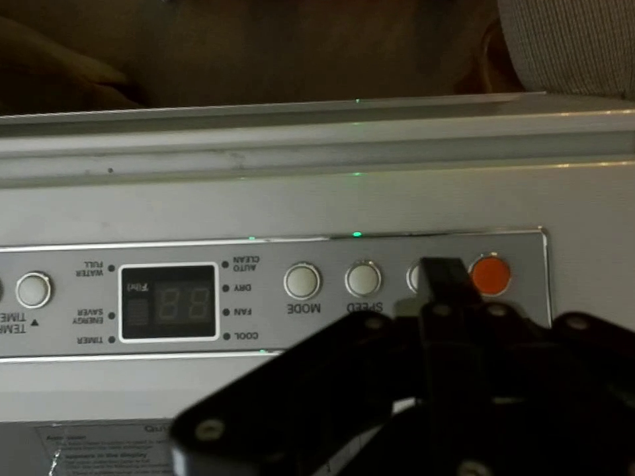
the spot at pixel (627, 288) distance from viewpoint: 19.0 cm.
the spot at pixel (389, 125) depth: 21.0 cm.
the spot at pixel (211, 207) depth estimate: 21.0 cm.
depth excess of the spot at pixel (111, 439) over the spot at pixel (561, 251): 4.5 cm.
the spot at pixel (133, 401) distance to camera: 20.9 cm.
estimated depth of the spot at pixel (532, 220): 19.6 cm.
